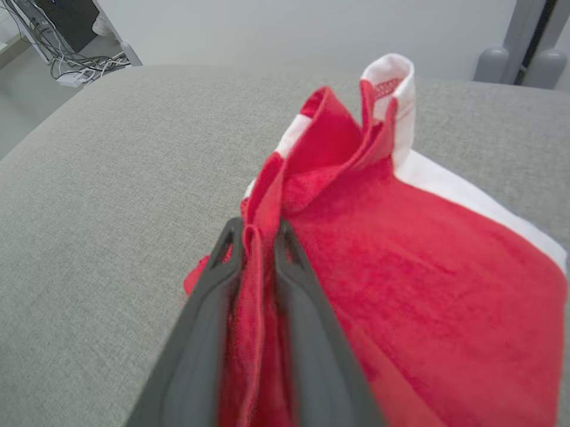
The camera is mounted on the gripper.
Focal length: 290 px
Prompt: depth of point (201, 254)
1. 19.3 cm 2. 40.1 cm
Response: 1

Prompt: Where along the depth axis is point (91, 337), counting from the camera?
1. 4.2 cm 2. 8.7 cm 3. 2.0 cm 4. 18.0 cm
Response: 4

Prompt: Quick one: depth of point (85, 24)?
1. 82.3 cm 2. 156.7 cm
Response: 2

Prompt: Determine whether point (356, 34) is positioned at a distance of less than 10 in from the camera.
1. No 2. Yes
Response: 1

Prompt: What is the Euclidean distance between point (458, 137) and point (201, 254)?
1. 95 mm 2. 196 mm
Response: 2

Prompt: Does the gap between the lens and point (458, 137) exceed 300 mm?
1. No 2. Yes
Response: 1

